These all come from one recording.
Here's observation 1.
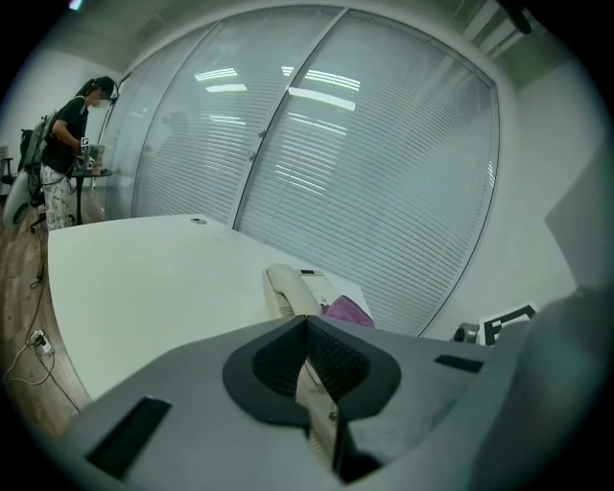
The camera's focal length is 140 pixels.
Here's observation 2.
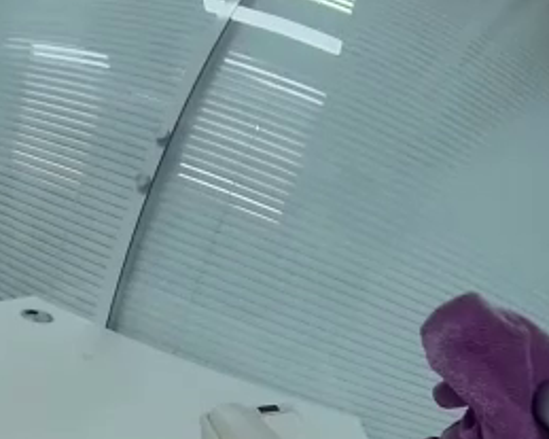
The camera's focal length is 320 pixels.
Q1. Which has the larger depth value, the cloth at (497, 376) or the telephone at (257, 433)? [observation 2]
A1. The telephone is further.

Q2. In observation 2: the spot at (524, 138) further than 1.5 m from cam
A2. No

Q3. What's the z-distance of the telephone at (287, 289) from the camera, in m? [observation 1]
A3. The telephone at (287, 289) sits about 0.229 m away.

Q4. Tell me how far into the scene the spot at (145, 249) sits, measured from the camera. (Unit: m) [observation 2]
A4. About 0.698 m.

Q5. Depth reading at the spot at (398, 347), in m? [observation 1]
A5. Estimated at 0.056 m.

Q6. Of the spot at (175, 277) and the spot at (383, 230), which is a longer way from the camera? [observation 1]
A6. The spot at (383, 230) is further.

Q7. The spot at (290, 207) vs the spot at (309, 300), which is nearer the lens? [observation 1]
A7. The spot at (309, 300).

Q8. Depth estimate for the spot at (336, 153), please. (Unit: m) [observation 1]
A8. The camera is 0.499 m from the spot at (336, 153).

